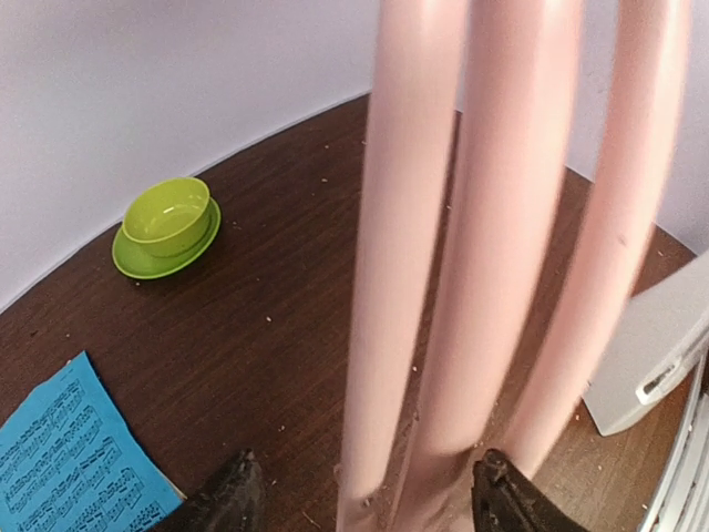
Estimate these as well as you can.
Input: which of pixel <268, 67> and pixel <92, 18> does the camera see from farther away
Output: pixel <268, 67>
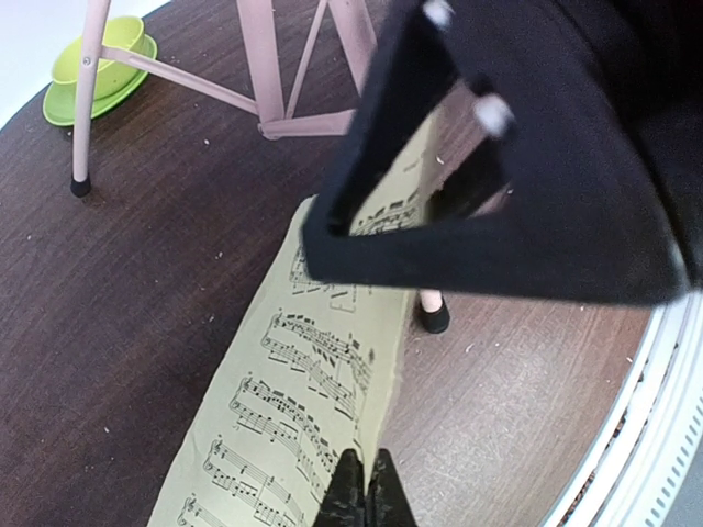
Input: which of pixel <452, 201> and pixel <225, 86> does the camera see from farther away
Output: pixel <225, 86>
